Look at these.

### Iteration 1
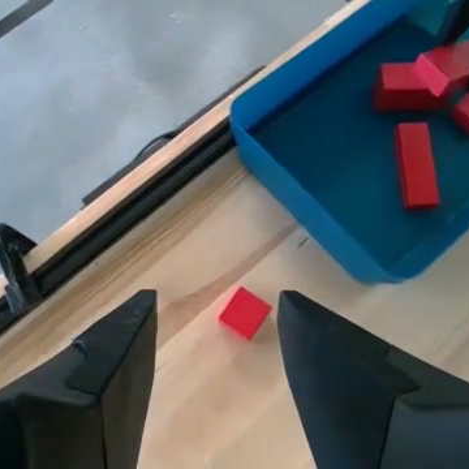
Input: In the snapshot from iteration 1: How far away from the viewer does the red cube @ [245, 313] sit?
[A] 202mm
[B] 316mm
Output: B

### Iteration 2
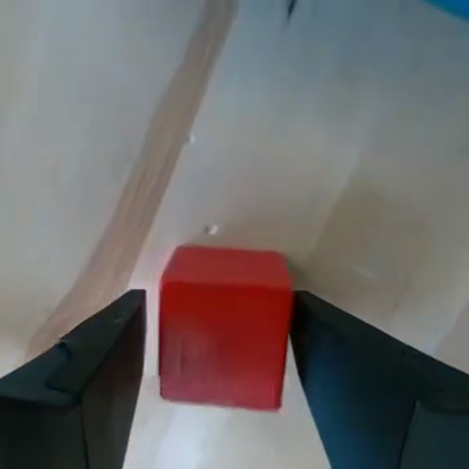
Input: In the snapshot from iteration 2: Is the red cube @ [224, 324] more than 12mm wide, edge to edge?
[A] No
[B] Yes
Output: B
